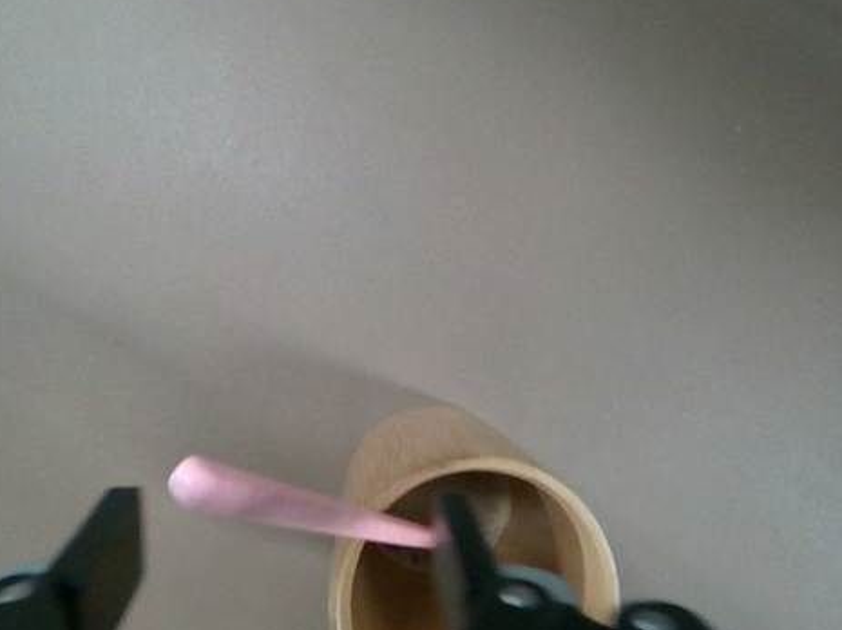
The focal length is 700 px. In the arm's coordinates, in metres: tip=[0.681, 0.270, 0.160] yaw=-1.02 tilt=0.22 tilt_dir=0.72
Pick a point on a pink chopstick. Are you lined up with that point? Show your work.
Pink chopstick: pixel (301, 505)
Going straight down, the gripper lands at: (326, 431)
Offset right in the image ≈ 0.004 m
Offset up in the image ≈ 0.006 m (measured in the arm's xy plane; from this camera angle, the point appears below the landing spot)
Image right, in the arm's axes = (cos(yaw), sin(yaw)) = (cos(-1.02), sin(-1.02)) = (0.523, -0.852)
Image up, in the arm's axes = (-sin(yaw), cos(yaw)) = (0.852, 0.523)
Move = offset right × image right + offset up × image up = 0.004 × (0.523, -0.852) + 0.006 × (0.852, 0.523) = (0.007, 0.000) m
New position = tip + move = (0.681, 0.270) + (0.007, 0.000) = (0.688, 0.270) m
Distance to move = √(0.007² + 0.000²) = 0.007 m
Lined up (within 0.02 m)? 0.007 < 0.02, so yes
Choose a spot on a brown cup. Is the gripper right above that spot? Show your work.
Brown cup: pixel (392, 623)
Going straight down, the gripper lands at: (326, 431)
Offset right in the image ≈ 0.027 m
Offset up in the image ≈ -0.056 m
Image right, in the arm's axes = (cos(yaw), sin(yaw)) = (cos(-1.02), sin(-1.02)) = (0.523, -0.852)
Image up, in the arm's axes = (-sin(yaw), cos(yaw)) = (0.852, 0.523)
Move = offset right × image right + offset up × image up = 0.027 × (0.523, -0.852) + (-0.056) × (0.852, 0.523) = (-0.034, -0.052) m
New position = tip + move = (0.681, 0.270) + (-0.034, -0.052) = (0.647, 0.218) m
Distance to move = √((-0.034)² + (-0.052)²) = 0.062 m
Lined up (within 0.02 m)? 0.062 ≥ 0.02, so no
